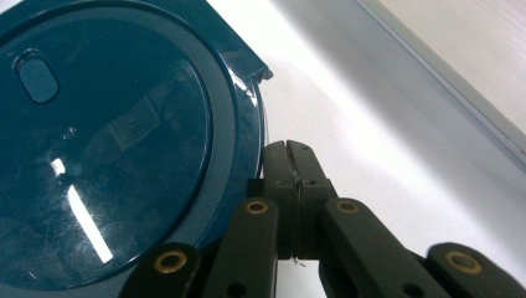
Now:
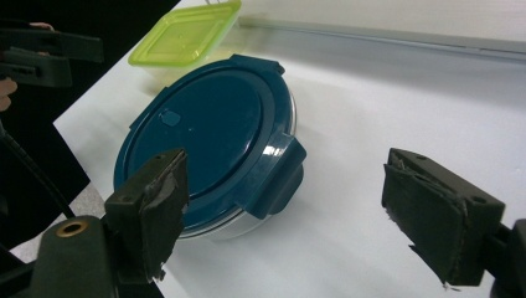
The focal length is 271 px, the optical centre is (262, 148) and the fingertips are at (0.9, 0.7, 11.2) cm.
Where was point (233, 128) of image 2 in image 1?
[144, 178]
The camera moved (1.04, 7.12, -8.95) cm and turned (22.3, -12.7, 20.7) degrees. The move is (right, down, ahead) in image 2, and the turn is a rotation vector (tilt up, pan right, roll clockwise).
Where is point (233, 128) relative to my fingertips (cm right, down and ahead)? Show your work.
In image 1: (144, 178)
Lens distortion: small
With the camera's turn undone = (144, 178) rotated by (-22.3, 12.7, -20.7) degrees = (237, 323)
Shift in y = 323 - 128 = 195 px
Pixels from centre = 323 - 148 = 175 px
Depth = (focal length * move down - pixels from centre * move ahead) / shift = (271 * 7.12 - 175 * (-8.95)) / 195 = (1929.52 - (-1566.25)) / 195 = 3495.77 / 195 = 17.9 cm
Right of the camera = (x - centre x) * depth / focal length = (233 - 262) * 17.9 / 271 = -1.9 cm
Down from the camera = (y - centre y) * depth / focal length = (128 - 148) * 17.9 / 271 = -1.3 cm
Offset = (right, down, depth) - fingertips = (-1.9, -1.3, 17.9) - (0.9, 0.7, 11.2) = (-2.8, -2.0, 6.7) cm
If I closed now, would that point be between the fingertips? no
